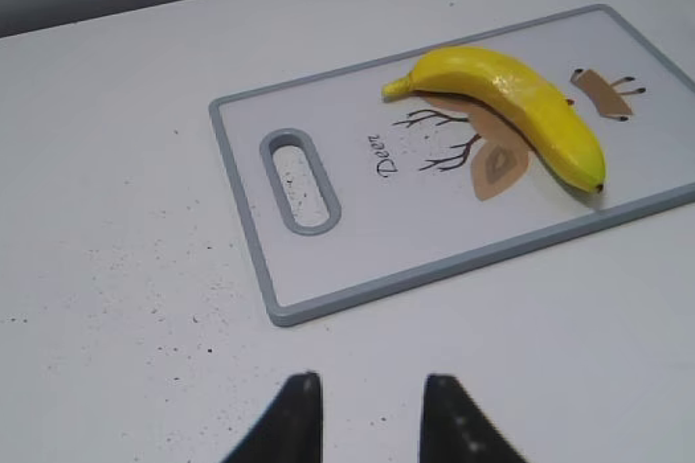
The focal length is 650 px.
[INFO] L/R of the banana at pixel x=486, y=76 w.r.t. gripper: right
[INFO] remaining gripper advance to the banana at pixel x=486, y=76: 398 mm
